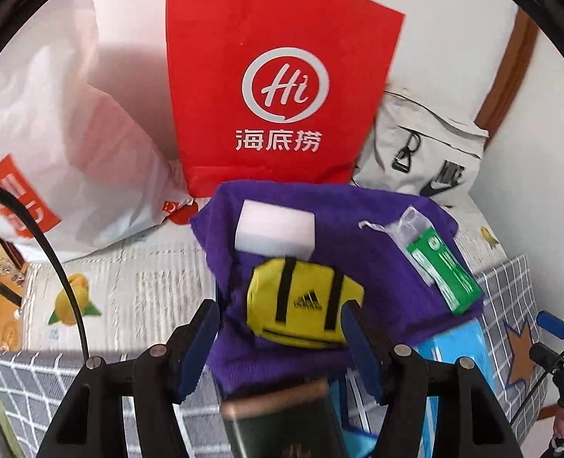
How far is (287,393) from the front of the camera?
13.1 centimetres

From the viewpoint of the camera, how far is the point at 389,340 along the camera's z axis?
77 millimetres

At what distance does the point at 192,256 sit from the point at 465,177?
1.580 ft

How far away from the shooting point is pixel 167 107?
0.299m

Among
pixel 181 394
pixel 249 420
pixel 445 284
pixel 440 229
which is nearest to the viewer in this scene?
pixel 181 394

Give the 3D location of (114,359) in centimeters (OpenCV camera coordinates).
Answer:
(-16.5, 12.6, 16.1)

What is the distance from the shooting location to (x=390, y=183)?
0.325 metres

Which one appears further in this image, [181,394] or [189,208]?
[189,208]

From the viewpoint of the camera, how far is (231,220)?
257 mm

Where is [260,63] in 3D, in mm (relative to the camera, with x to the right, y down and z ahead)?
(-19, -153, 177)

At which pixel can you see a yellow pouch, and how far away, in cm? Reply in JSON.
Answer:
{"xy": [303, 303], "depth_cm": 20.9}

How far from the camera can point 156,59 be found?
234 mm

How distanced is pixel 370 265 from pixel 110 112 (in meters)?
0.327

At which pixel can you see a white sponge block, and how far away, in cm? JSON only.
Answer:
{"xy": [276, 231], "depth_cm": 24.0}

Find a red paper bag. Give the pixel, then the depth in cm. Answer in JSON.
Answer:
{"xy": [280, 93], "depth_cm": 20.6}

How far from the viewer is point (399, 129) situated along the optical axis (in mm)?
288

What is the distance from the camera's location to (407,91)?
256mm

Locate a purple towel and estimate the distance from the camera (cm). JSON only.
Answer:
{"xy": [361, 254], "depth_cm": 28.3}

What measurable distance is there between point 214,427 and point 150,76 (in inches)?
16.96

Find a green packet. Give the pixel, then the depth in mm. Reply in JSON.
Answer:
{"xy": [443, 273], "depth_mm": 264}

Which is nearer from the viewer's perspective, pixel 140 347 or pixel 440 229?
pixel 140 347

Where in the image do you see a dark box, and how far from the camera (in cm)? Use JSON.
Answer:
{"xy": [284, 426], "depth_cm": 11.4}

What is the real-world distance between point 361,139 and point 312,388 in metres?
0.273
